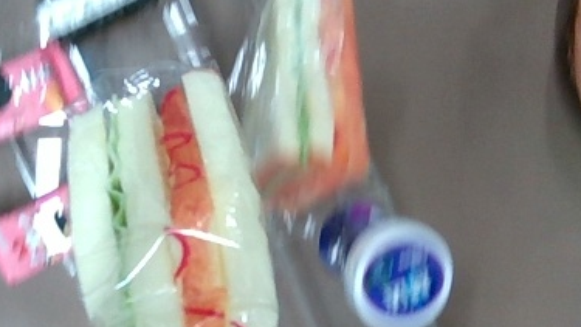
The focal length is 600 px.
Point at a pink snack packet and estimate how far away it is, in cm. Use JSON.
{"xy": [25, 239], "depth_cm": 45.4}
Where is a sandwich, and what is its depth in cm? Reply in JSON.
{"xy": [169, 242], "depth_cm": 14.6}
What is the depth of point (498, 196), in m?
0.558
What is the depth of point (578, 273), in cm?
58.3
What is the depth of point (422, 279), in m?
0.313
